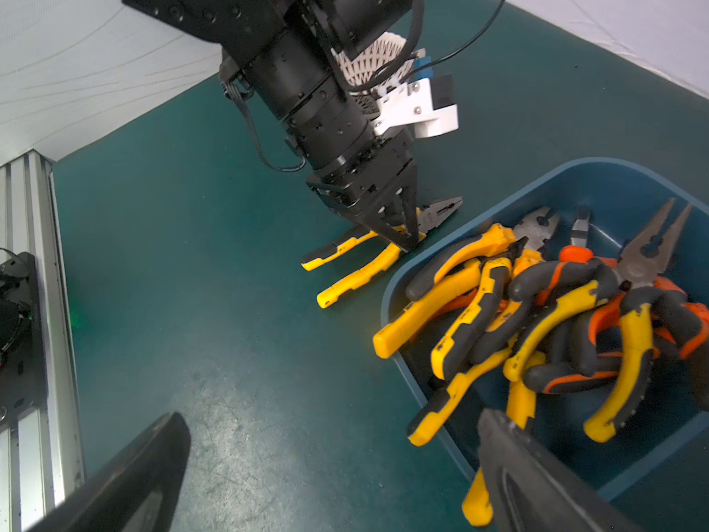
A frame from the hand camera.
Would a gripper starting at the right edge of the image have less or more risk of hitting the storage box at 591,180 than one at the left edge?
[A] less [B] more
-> B
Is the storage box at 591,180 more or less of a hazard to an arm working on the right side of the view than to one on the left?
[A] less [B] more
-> B
